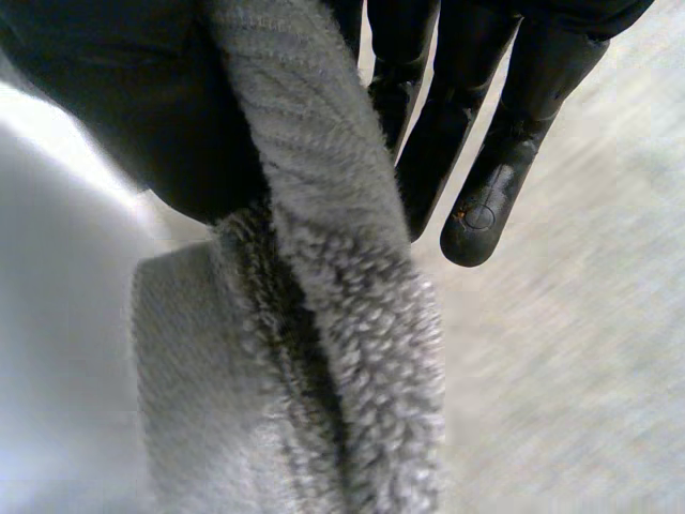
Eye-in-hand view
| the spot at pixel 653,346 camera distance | 501 mm |
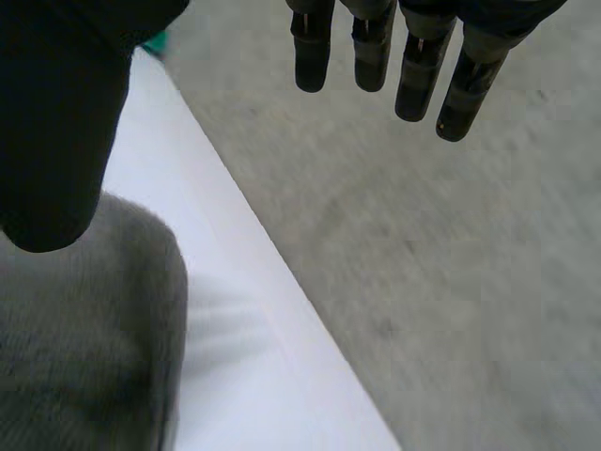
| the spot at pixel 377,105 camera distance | 569 mm |
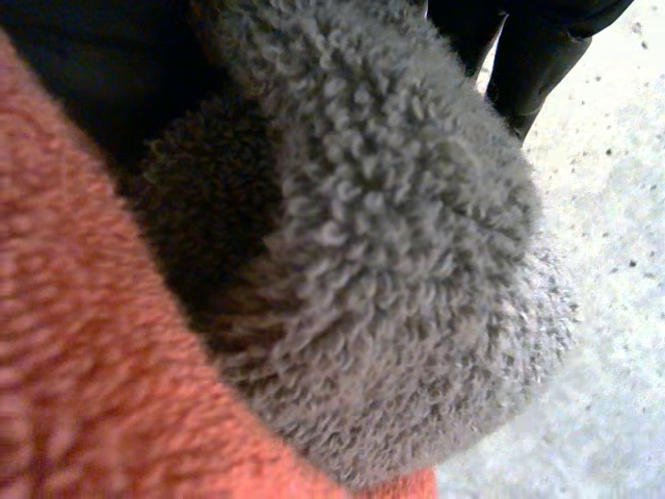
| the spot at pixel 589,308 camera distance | 454 mm |
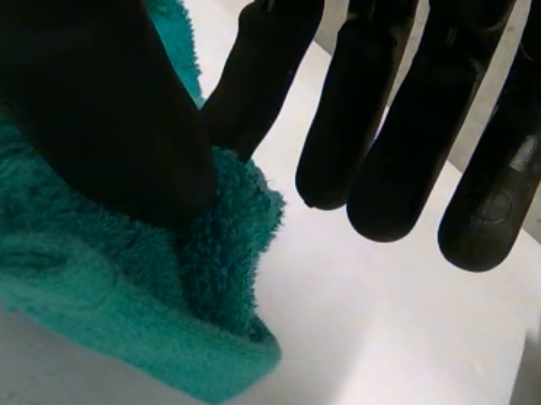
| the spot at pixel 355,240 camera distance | 324 mm |
